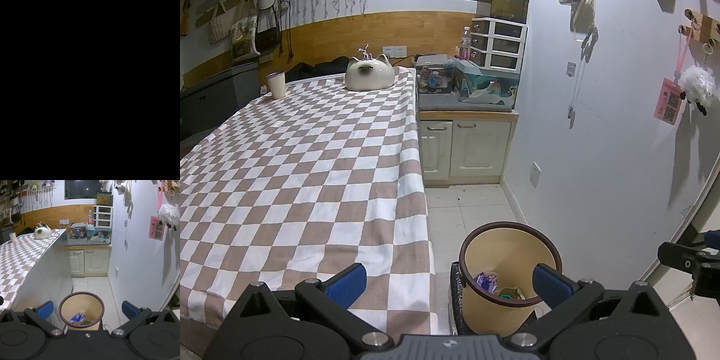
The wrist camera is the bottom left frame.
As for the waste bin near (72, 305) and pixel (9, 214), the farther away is pixel (9, 214).
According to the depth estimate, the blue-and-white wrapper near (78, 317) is 671 mm from the camera.
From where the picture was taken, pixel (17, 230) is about 1654 mm away.
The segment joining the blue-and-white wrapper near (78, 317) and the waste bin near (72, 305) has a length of 111 mm.
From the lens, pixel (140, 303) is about 599 mm away.
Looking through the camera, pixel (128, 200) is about 651 mm away.
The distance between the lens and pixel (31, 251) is 605 mm.
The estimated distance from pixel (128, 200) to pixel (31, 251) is 792 mm.
